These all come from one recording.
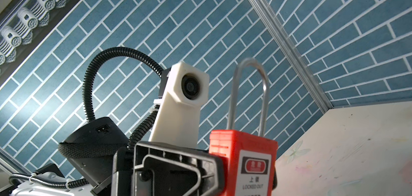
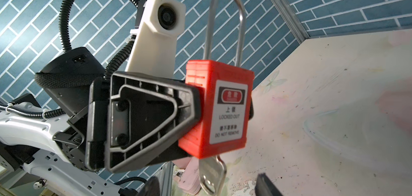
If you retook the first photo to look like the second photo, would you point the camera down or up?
Down
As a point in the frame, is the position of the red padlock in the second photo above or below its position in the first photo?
Above
